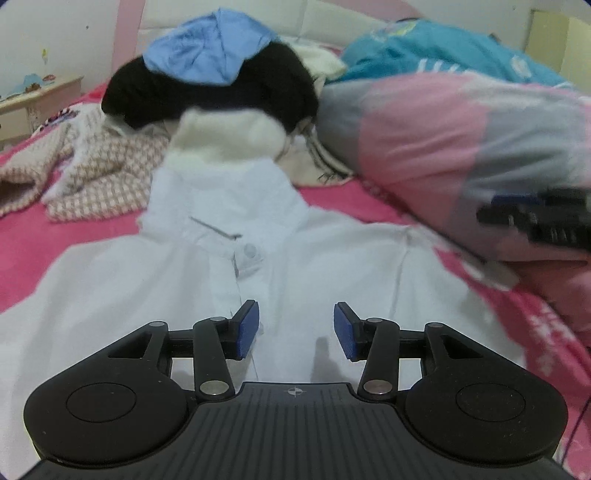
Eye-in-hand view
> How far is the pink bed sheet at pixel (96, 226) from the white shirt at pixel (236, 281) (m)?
0.17 m
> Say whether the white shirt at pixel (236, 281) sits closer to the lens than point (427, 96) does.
Yes
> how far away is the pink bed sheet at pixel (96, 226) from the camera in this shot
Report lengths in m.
0.23 m
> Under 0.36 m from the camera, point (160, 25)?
No
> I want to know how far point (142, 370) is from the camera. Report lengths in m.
0.06 m
